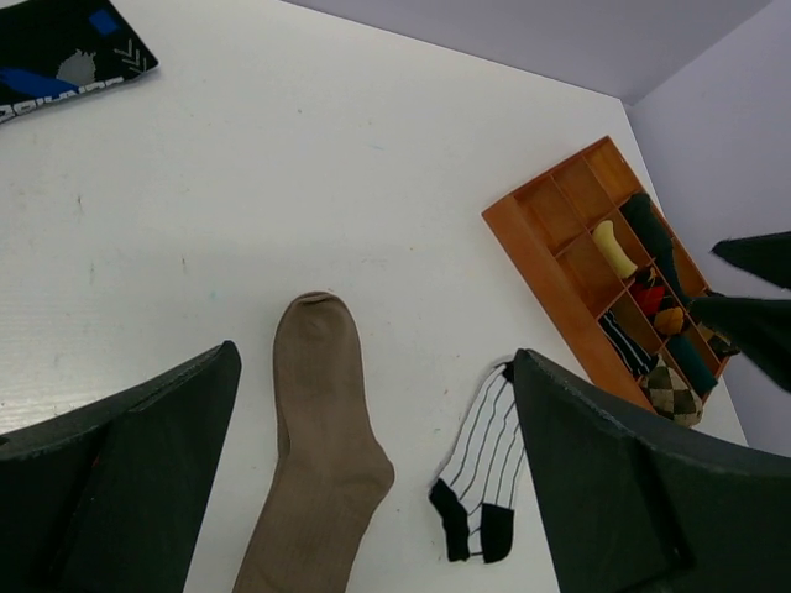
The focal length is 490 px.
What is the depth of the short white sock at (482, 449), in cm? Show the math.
Physical size: about 19.3 cm
Edge pixels: (463, 561), (497, 362)
Size in pixels = sqrt((497 - 463)^2 + (561 - 362)^2) = 202 px
Distance = focal length * physical size / size in pixels = 490 * 19.3 / 202 = 46.8 cm
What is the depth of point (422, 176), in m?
0.548
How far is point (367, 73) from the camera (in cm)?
55.9
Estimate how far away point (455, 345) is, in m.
0.494
